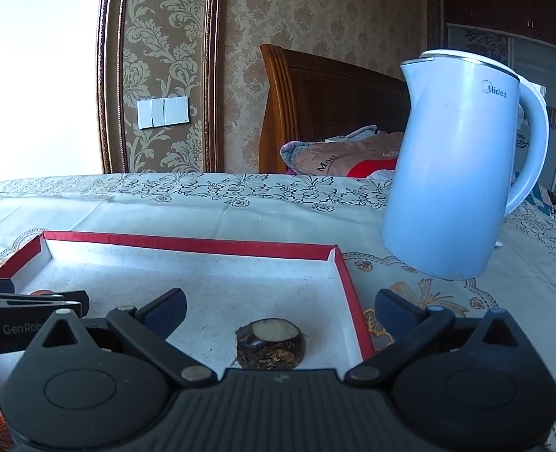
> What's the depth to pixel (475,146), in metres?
about 0.219 metres
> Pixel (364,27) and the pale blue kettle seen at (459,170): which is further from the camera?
pixel (364,27)
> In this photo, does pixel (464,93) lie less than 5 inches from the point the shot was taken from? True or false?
false
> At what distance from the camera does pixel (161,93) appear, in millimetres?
about 786 millimetres
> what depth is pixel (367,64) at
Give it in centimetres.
about 153.3 centimetres
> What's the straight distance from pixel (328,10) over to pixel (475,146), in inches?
about 55.1 inches
